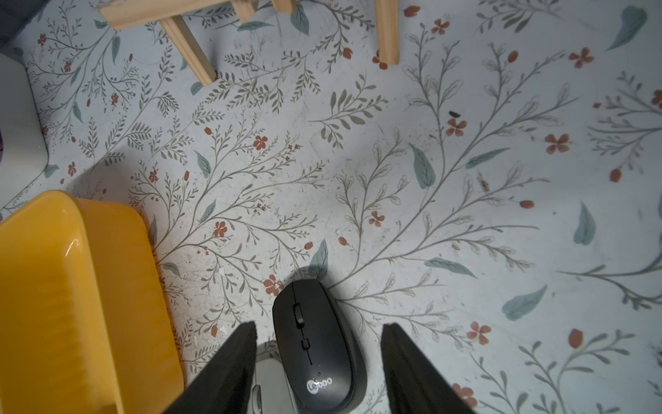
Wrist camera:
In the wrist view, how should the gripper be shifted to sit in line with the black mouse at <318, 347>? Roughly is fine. Left 0.00 m; down 0.09 m
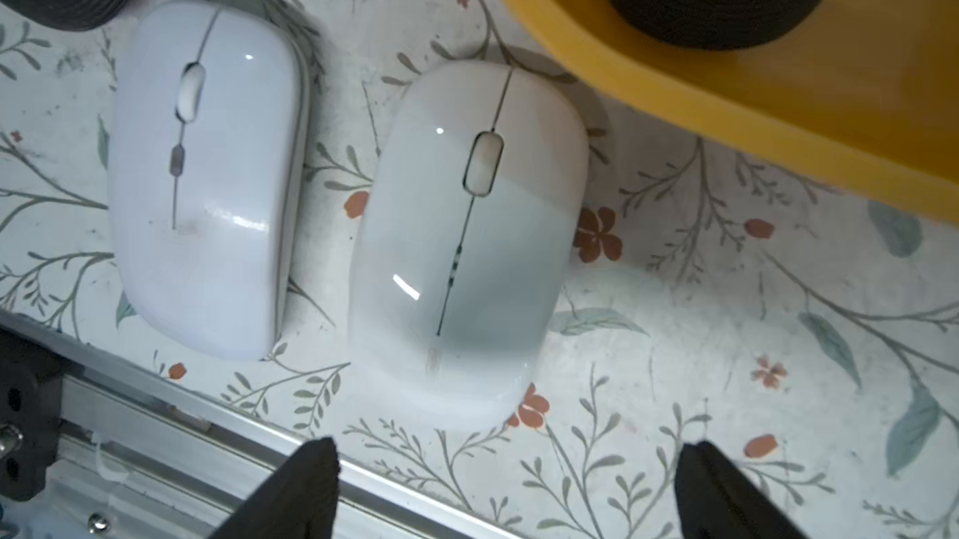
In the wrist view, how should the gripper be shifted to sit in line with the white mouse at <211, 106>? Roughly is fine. Left 0.09 m; up 0.05 m
